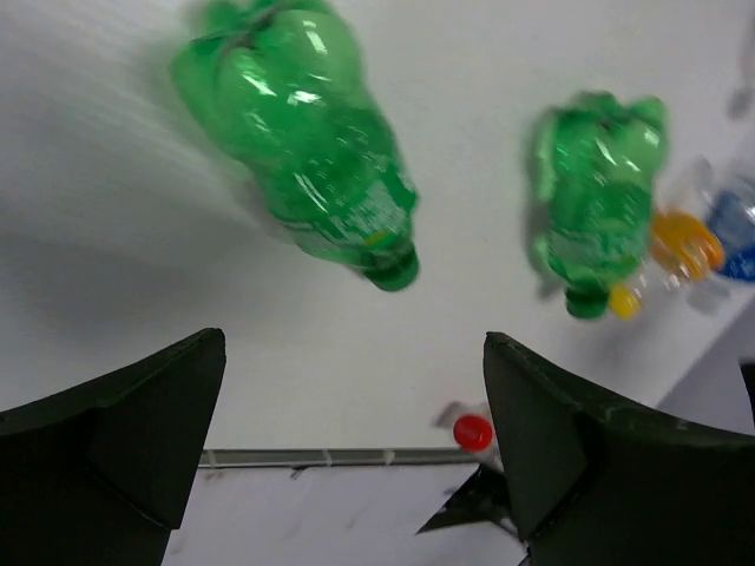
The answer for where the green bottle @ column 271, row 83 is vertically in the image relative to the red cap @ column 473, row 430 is up.
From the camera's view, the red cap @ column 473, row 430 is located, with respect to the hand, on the right.
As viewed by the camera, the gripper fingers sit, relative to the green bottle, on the right.
